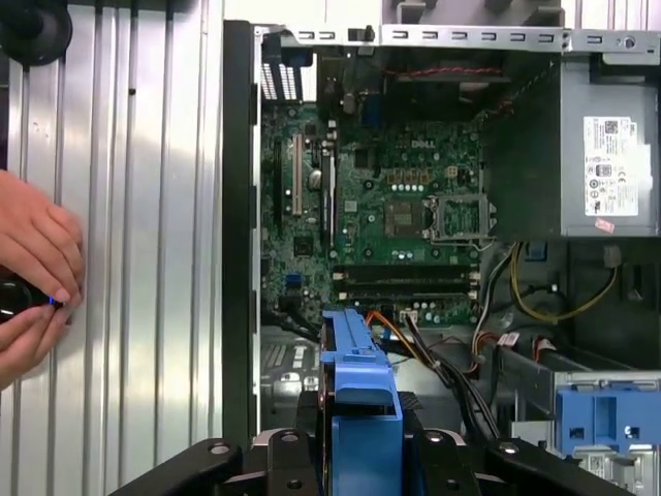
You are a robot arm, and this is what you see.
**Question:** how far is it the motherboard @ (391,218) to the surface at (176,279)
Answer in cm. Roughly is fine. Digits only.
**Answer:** 25

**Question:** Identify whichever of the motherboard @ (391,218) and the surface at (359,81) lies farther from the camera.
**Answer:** motherboard @ (391,218)

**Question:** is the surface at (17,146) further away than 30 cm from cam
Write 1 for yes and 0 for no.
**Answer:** 1

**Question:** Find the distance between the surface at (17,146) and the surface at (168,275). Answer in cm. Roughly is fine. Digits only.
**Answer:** 23

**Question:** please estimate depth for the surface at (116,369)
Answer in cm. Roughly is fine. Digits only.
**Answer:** 46

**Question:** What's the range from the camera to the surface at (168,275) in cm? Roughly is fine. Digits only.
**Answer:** 47

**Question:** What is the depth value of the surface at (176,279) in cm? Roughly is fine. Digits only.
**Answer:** 47

